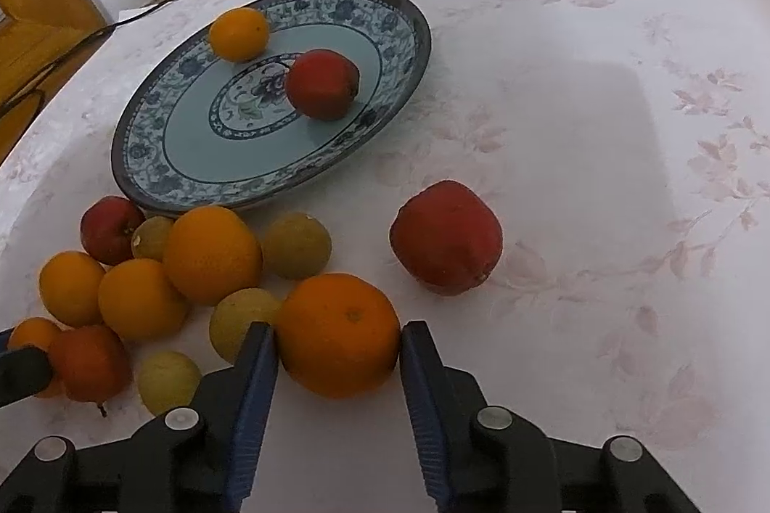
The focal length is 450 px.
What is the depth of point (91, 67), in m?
0.355
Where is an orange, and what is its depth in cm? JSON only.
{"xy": [338, 329], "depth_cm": 11.1}
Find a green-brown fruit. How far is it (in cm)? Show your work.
Location: (297, 244)
Edges: (261, 246), (331, 246)
Span in the image = 331 - 261 = 70 px
Actual span ≈ 2.4 cm
Distance = focal length · actual span / span in the image = 450 · 2.4 / 70 = 15.4 cm
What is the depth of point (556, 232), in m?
0.138
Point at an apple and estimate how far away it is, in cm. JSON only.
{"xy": [108, 225], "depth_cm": 17.2}
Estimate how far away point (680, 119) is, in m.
0.142
